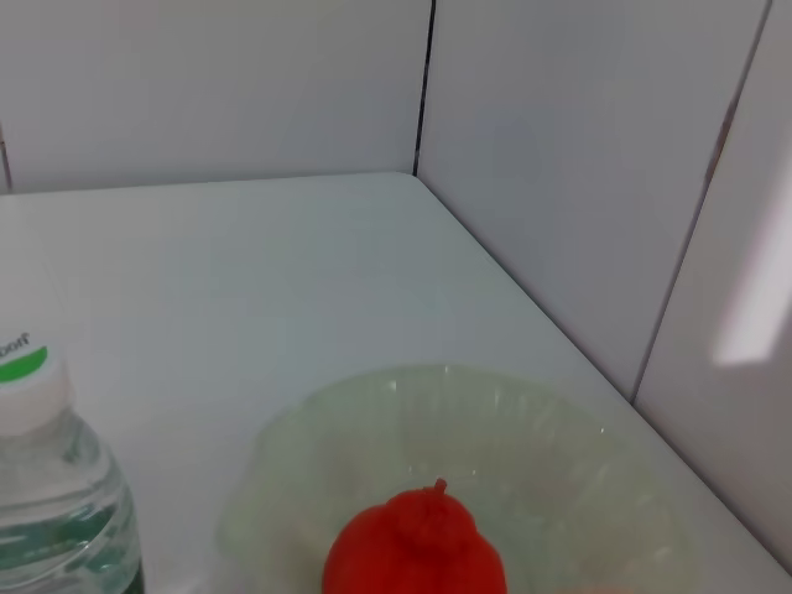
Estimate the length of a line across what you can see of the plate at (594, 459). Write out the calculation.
Actual span ~ 21.3 cm
Edges: (245, 479), (657, 479)
Apparent span = 657 - 245 = 412 px
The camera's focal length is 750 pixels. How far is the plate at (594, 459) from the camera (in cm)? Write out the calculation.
Depth = focal length * actual span / apparent span = 750 * 21.3 / 412 = 38.8 cm
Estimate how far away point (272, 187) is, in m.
0.761
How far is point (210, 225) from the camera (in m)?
0.681
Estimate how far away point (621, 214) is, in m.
0.523
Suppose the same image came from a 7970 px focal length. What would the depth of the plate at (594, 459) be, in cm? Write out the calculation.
Depth = focal length * actual span / apparent span = 7970 * 21.3 / 412 = 412.0 cm
